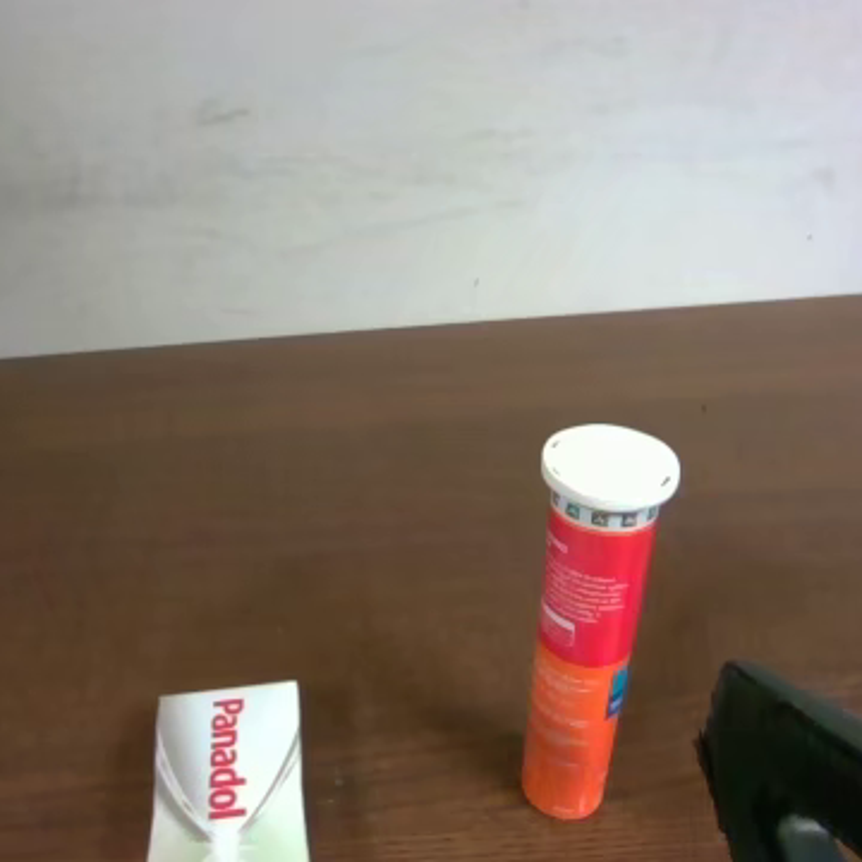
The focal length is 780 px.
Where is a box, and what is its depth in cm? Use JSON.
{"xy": [226, 731], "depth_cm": 26.2}
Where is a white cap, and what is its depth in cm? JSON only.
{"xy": [609, 465], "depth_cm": 20.0}
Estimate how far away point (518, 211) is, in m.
0.589
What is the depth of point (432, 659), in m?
0.325
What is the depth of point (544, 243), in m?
0.602
